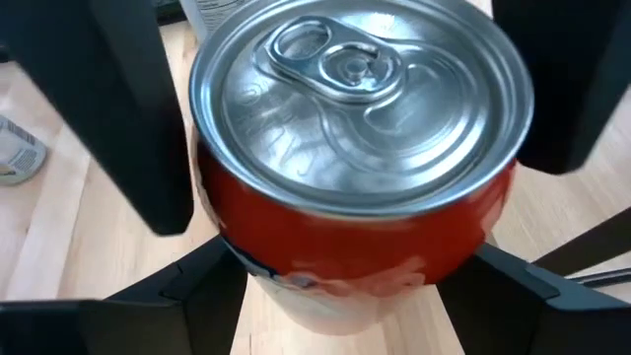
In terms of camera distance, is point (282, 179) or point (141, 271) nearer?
point (282, 179)

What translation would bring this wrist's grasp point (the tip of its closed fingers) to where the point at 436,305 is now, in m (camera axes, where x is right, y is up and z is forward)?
(0.075, -0.069, 0.111)

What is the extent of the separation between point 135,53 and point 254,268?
43mm

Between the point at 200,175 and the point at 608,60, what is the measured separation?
0.069m

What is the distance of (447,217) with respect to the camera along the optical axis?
1.99 inches

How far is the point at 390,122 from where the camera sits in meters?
0.052

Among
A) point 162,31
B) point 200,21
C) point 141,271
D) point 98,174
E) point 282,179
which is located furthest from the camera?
point 162,31

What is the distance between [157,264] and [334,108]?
0.852 ft

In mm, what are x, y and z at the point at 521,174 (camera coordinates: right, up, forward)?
(139, 3, 211)

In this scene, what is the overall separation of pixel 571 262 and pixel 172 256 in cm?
26.1

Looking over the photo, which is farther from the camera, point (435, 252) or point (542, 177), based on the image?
point (542, 177)

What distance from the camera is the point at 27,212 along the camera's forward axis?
0.306 meters

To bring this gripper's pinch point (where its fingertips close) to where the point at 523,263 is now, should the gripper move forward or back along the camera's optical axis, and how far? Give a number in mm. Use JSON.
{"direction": "back", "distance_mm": 36}

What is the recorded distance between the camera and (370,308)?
0.244ft

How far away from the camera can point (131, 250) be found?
271mm

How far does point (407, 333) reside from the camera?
0.702 ft

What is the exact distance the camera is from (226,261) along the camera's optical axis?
0.263 feet

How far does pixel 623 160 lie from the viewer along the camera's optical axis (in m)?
0.206

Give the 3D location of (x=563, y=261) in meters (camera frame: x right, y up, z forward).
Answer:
(0.103, -0.034, 0.131)

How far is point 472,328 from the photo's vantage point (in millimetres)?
80

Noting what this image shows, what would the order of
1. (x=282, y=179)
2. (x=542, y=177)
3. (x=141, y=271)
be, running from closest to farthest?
(x=282, y=179)
(x=542, y=177)
(x=141, y=271)

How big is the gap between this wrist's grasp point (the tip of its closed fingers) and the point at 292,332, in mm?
147

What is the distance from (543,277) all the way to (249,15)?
80mm

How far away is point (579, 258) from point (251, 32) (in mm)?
143

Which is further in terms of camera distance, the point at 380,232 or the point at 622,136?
the point at 622,136

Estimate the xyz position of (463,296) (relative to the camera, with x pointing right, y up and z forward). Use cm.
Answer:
(3.9, -3.1, 8.3)

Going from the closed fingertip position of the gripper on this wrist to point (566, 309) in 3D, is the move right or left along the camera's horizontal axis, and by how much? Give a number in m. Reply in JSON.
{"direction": "right", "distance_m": 0.033}
